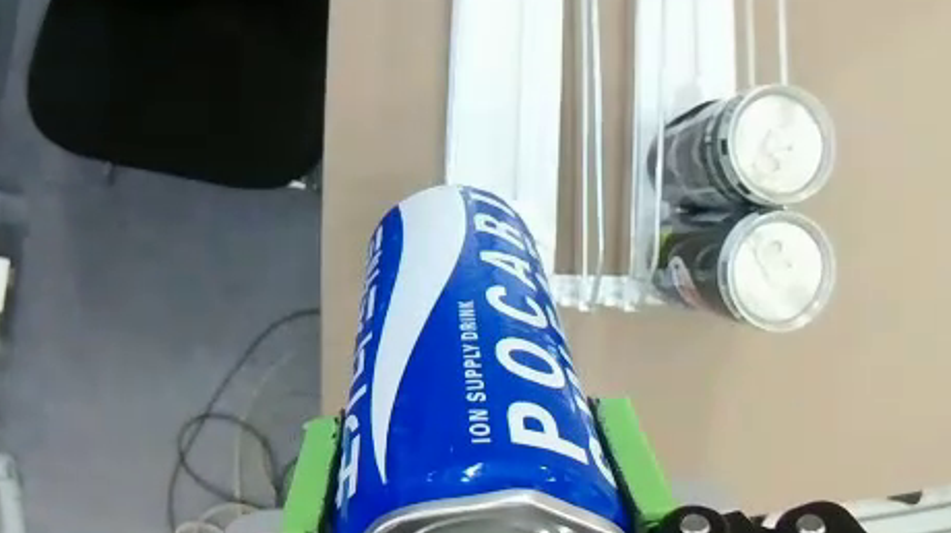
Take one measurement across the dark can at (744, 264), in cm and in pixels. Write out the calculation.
True size ~ 4.7 cm
Opposite edges: (744, 217), (744, 321)
Size in the image = 321 - 217 = 104 px
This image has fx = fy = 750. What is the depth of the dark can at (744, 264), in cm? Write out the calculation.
Depth = focal length * true size / size in the image = 750 * 4.7 / 104 = 33.9 cm
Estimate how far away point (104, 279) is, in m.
1.368
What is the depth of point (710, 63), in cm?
45.9
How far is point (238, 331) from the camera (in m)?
1.370
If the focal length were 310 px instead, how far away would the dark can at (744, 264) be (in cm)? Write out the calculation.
Depth = focal length * true size / size in the image = 310 * 4.7 / 104 = 14.0 cm
